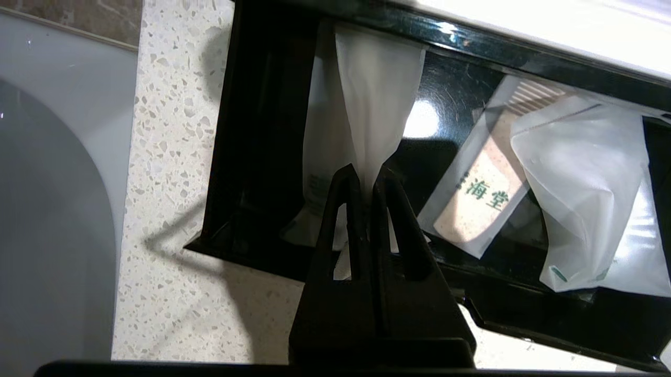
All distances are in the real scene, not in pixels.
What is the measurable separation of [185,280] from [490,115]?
19.7cm

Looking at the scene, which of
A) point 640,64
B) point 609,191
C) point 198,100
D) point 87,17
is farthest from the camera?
point 87,17

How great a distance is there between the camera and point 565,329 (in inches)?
5.99

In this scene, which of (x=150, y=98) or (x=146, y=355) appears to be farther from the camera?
(x=146, y=355)

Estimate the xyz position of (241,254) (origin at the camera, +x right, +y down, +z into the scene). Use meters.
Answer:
(-0.040, 0.027, 0.146)

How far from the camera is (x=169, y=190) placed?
0.642ft

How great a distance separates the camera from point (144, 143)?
18.8 cm

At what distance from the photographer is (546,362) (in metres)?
0.21

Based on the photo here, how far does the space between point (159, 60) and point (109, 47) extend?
0.997 feet

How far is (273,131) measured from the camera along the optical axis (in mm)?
175

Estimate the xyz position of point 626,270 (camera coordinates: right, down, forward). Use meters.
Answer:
(0.127, 0.034, 0.147)

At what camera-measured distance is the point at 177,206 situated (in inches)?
7.81

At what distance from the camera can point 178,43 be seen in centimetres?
17.1

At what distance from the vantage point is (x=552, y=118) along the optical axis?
0.14 m

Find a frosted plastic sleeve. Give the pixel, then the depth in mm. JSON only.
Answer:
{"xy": [375, 99], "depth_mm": 116}

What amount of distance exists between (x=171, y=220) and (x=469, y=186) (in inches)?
6.57

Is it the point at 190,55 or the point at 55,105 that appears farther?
the point at 55,105

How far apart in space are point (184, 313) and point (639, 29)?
0.26 metres
